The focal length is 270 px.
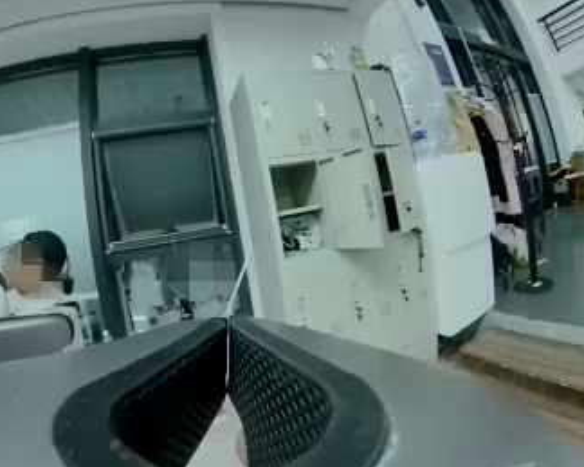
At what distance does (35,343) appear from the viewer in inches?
4.59

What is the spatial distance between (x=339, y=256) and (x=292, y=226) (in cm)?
29.7

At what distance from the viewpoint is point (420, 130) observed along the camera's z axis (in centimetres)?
145.5

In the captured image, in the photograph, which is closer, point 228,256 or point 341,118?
point 341,118

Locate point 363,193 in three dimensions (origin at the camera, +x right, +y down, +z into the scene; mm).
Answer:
(294, -157, 1128)

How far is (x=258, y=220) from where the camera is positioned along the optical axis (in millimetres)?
1340

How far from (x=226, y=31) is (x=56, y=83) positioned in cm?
135.9

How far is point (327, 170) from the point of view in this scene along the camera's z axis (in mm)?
1236

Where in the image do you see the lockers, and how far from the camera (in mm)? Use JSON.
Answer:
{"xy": [415, 231], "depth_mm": 1482}

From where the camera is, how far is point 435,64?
7.477 ft

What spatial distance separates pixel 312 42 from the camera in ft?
5.788

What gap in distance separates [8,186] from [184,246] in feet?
4.453

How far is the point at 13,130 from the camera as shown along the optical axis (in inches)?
48.23

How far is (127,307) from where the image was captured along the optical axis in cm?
174.9

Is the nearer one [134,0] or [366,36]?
[134,0]

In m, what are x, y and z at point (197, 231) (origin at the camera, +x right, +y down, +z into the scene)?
(-0.620, -0.001, 1.736)

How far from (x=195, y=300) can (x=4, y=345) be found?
1.995 m
